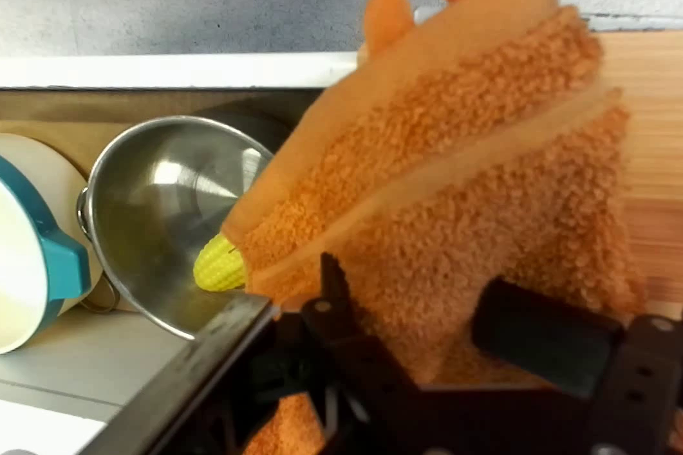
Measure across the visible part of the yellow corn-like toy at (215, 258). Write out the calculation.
Real span ≈ 3.0 cm
Opposite edges: (212, 238), (222, 290)
Span in the image = √((222 - 212)² + (290 - 238)²) = 53 px
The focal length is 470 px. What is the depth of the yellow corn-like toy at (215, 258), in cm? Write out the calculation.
Depth = focal length · real span / span in the image = 470 · 3.0 / 53 = 26.6 cm
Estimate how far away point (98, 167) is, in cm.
22.8
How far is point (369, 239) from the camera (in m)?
0.135
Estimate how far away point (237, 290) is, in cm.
27.0
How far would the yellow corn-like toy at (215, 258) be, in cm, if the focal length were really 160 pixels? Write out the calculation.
Depth = focal length · real span / span in the image = 160 · 3.0 / 53 = 9.1 cm
